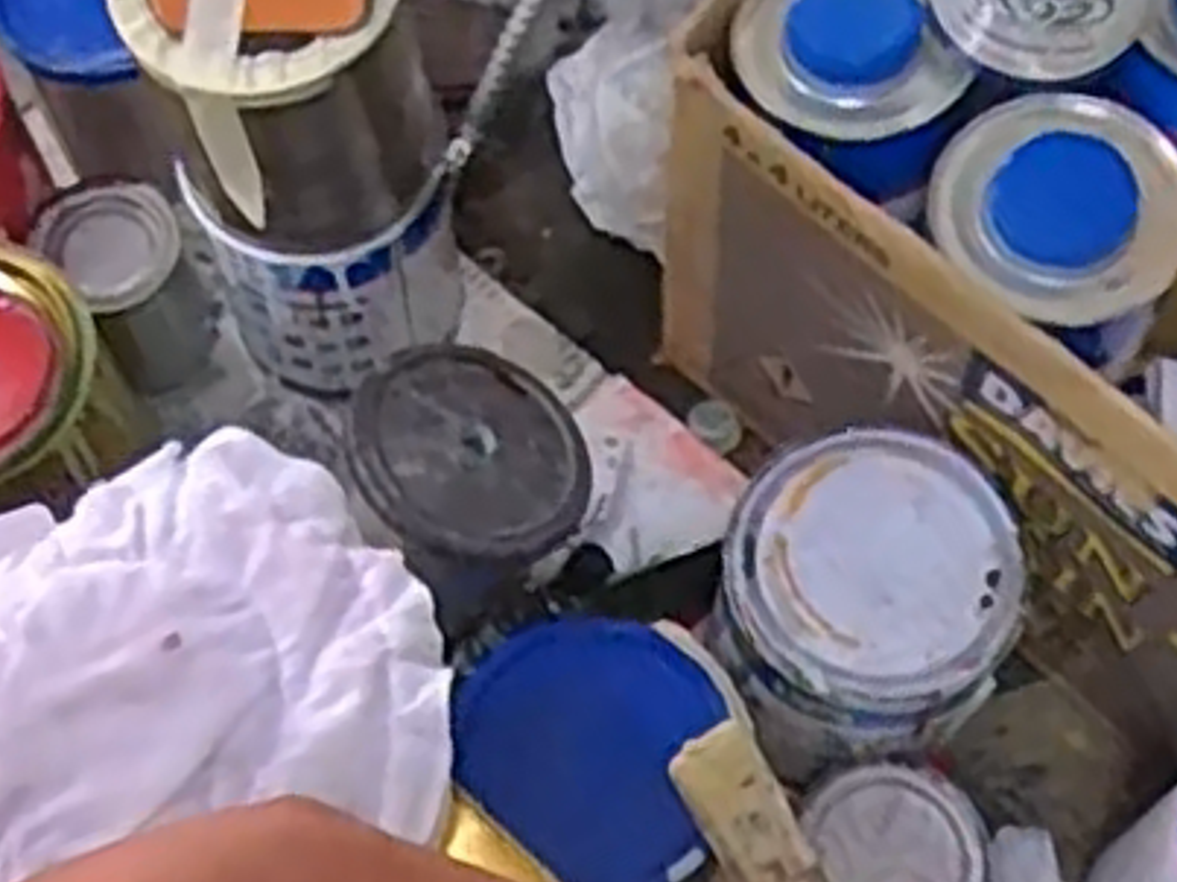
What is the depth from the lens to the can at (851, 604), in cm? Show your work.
Opposite edges: (871, 427), (871, 761)
Actual size parallel to the image plane: about 12.3 cm
Size in the image = 761 - 427 = 334 px
Focal length: about 1670 px
Depth = focal length * actual size / size in the image = 1670 * 12.3 / 334 = 61.5 cm
